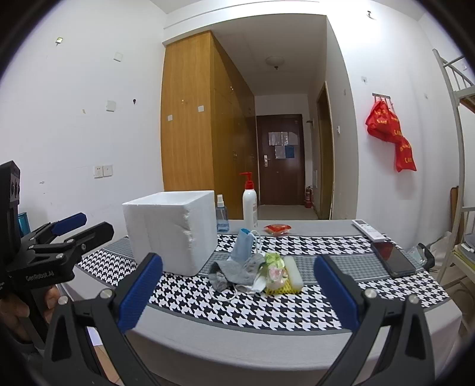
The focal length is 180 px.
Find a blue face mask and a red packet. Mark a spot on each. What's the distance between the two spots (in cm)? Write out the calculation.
Blue face mask: pixel (242, 245), depth ≈ 39.4 cm
Red packet: pixel (278, 228), depth ≈ 56.7 cm
Offset across the image ≈ 11.7 cm
Depth offset = 56.7 − 39.4 = 17.3 cm
Straight-line distance = √(offset across the image² + depth offset²) = √(11.7² + 17.3²) = 20.9 cm
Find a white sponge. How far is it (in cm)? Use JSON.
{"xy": [292, 273], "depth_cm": 31.7}
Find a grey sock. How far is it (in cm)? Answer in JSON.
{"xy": [234, 273], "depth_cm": 33.7}
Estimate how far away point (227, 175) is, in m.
2.07
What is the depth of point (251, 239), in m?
0.38
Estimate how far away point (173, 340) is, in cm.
19.2
